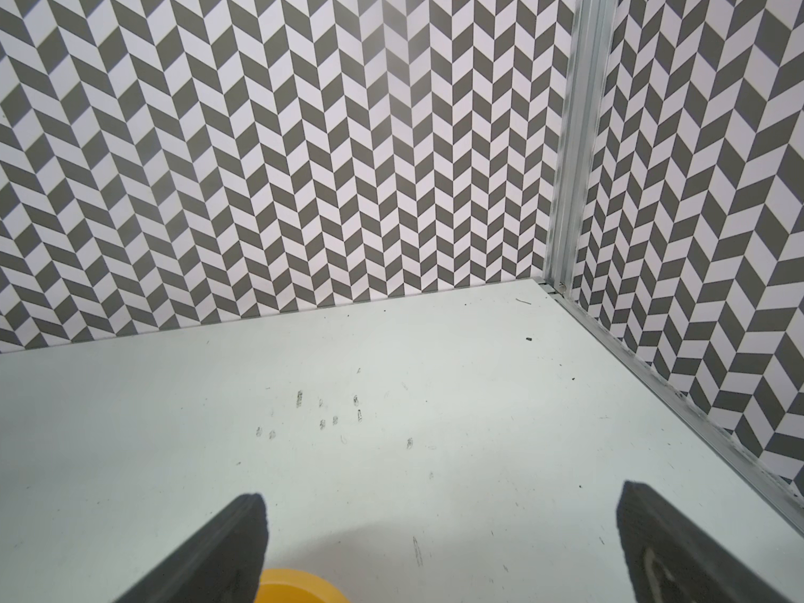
Input: Is the thin metal strip seen at (755,473) within a radius of 25 in around the gripper fingertips? Return JSON.
Output: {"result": true}
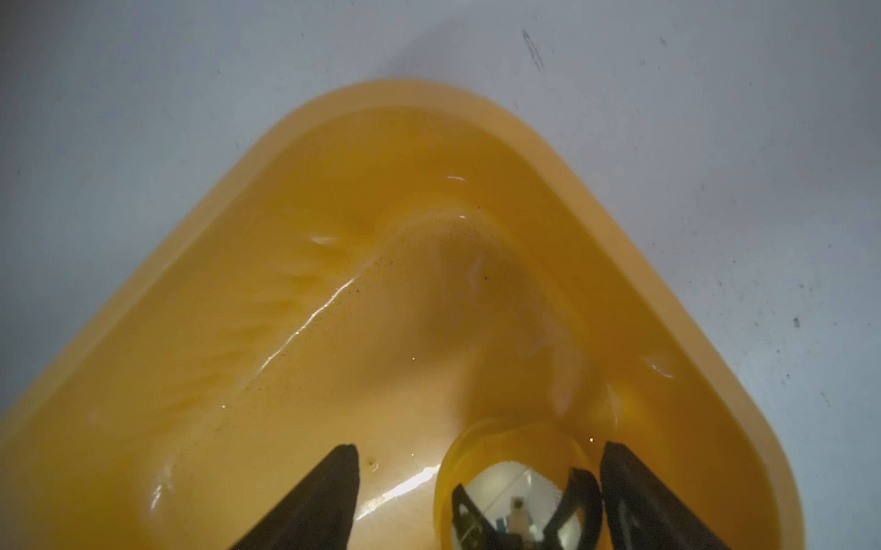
Input: Is the shallow yellow plastic tray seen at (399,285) within a radius of 4 in around the gripper fingertips? Return JSON.
Output: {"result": true}
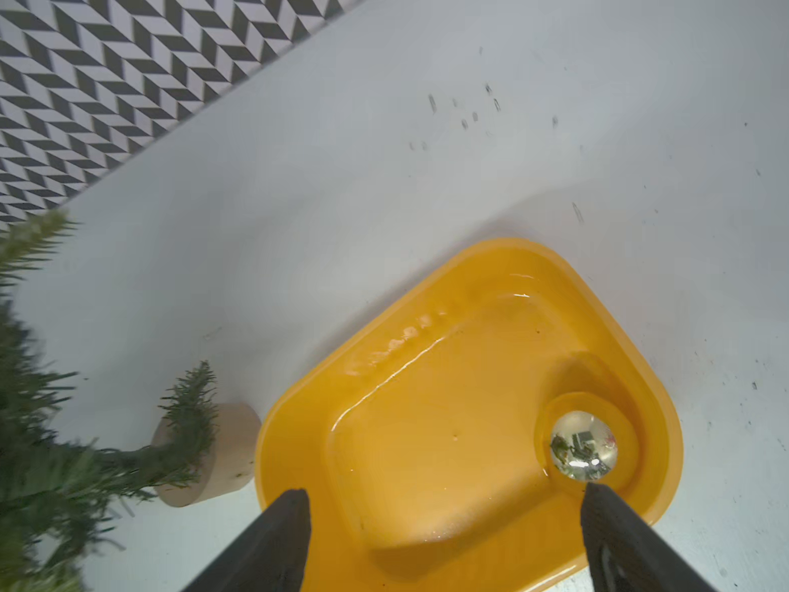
Input: Is the shallow yellow plastic tray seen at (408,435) within a radius of 16 in around the gripper fingertips? Return JSON.
Output: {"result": true}
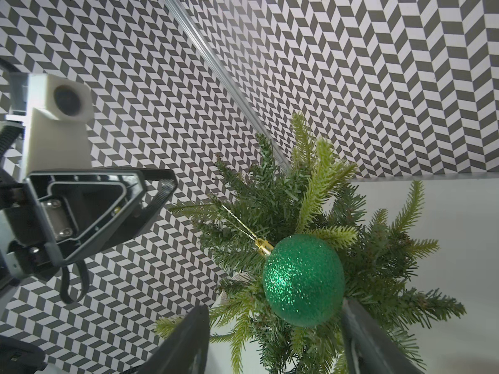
Input: Is the glittery green ball within a radius of 3 in around the gripper fingertips? Return JSON.
Output: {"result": true}
